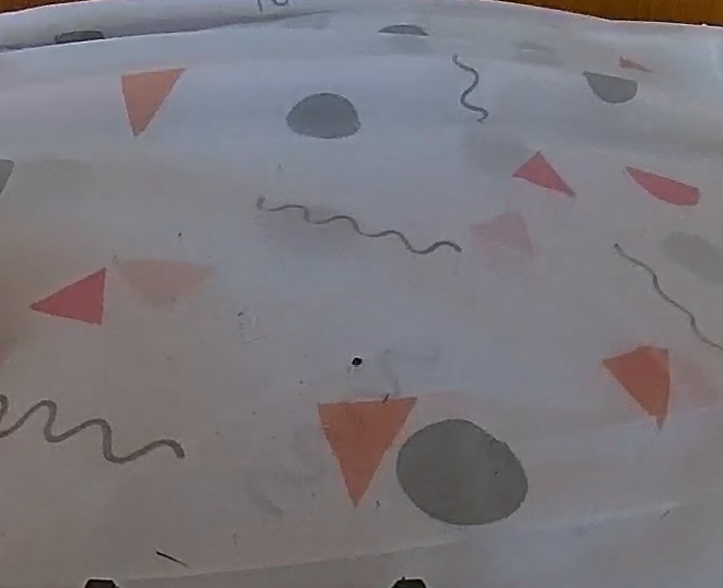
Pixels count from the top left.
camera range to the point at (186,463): 14.1 centimeters
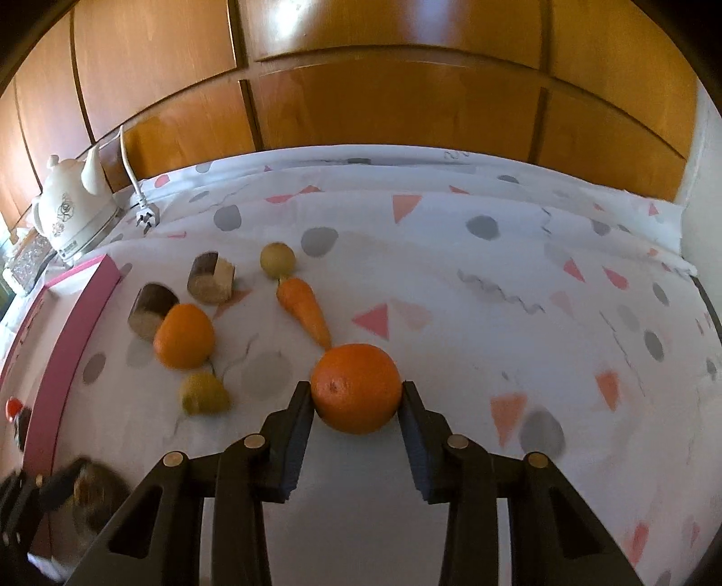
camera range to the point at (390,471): 11.0 centimeters
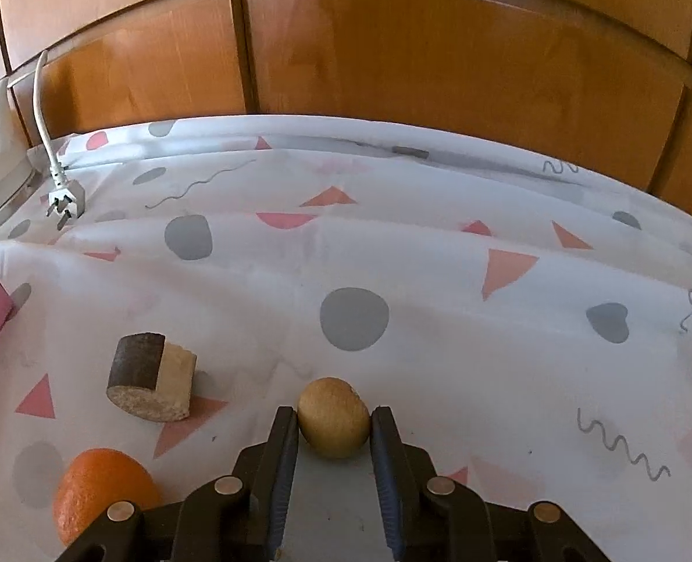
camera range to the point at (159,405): 10.8 centimeters
